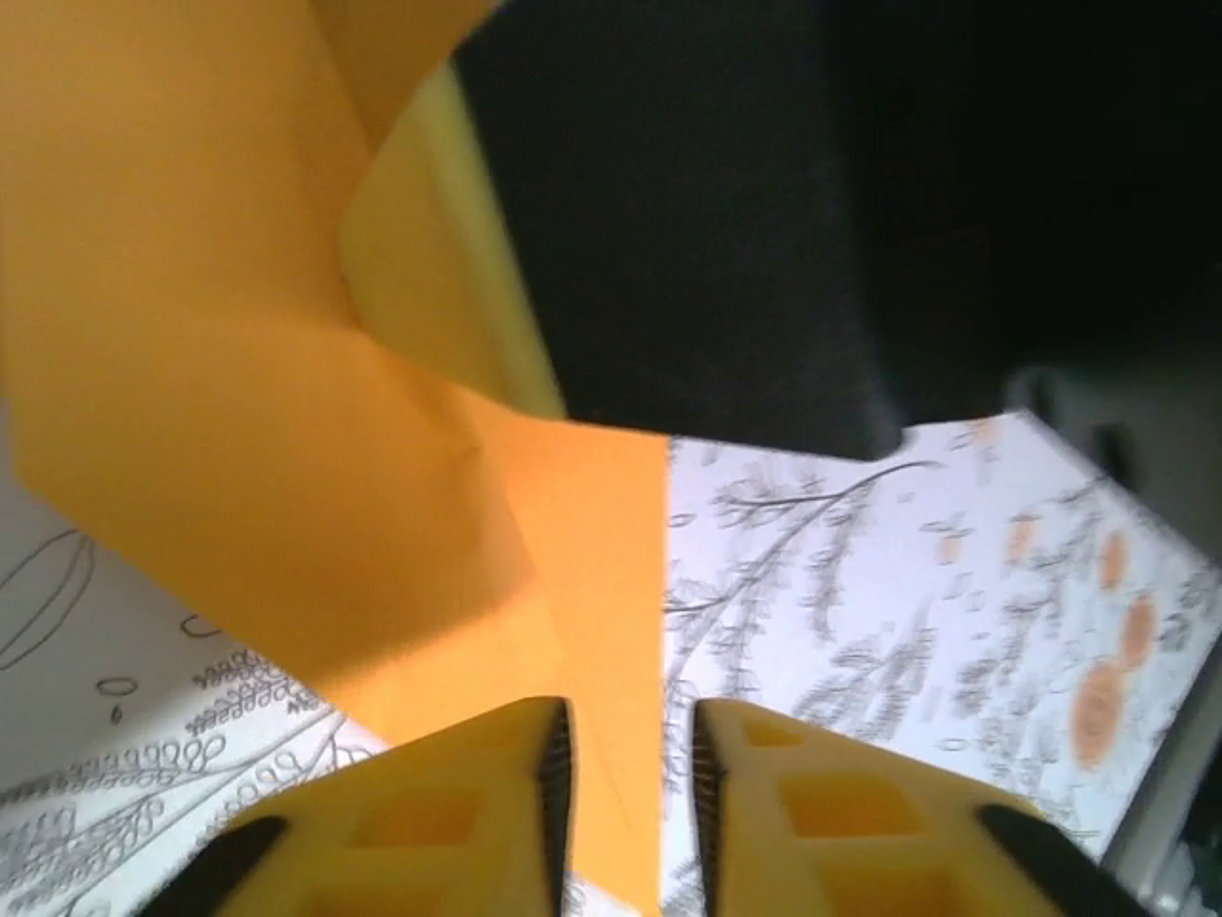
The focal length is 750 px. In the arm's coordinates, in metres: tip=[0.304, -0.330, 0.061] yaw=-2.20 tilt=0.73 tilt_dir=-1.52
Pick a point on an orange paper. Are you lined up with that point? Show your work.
Orange paper: at (440, 554)
Where the gripper would land if lowered vertically: (487, 654)
Error right in the image ≈ -0.009 m
Error up in the image ≈ 0.019 m
Image right, in the arm's axes = (cos(yaw), sin(yaw)) = (cos(-2.20), sin(-2.20)) = (-0.589, -0.808)
Image up, in the arm's axes = (-sin(yaw), cos(yaw)) = (0.808, -0.589)
Move = error right * image right + error up * image up = -0.009 * (-0.589, -0.808) + 0.019 * (0.808, -0.589) = (0.021, -0.004) m
Target = tip + move = (0.304, -0.330) + (0.021, -0.004) = (0.325, -0.334) m
Length of the move = sqrt(0.021^2 + (-0.004)^2) = 0.021 m
Lined up (within 0.02 m)? 0.021 >= 0.02, so no
